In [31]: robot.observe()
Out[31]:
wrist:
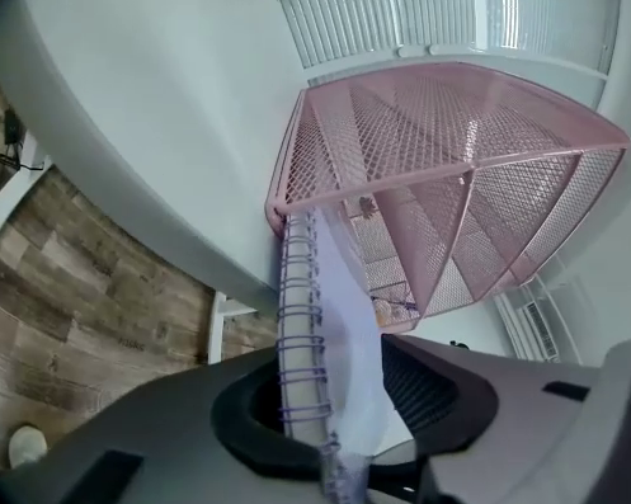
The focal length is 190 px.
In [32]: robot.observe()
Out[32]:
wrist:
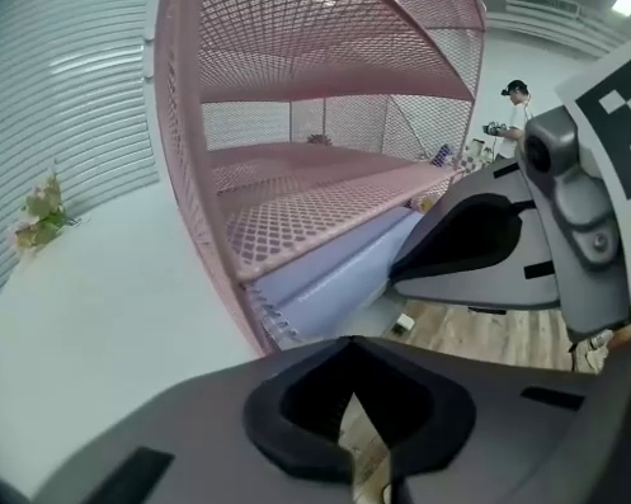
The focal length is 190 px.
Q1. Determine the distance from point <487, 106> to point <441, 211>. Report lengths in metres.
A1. Best guess: 3.17 metres.

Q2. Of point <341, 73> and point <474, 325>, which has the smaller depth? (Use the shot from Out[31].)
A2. Point <341, 73> is closer.

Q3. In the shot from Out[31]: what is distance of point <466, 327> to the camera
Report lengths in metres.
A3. 2.41 metres or so.

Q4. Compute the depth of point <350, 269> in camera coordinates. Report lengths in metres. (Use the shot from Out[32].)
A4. 0.13 metres or so.

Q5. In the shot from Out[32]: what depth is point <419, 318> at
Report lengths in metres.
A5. Estimated at 0.98 metres.

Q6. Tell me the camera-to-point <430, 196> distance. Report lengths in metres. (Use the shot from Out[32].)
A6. Close to 0.22 metres.

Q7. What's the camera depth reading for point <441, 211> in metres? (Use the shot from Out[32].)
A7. Looks like 0.11 metres.

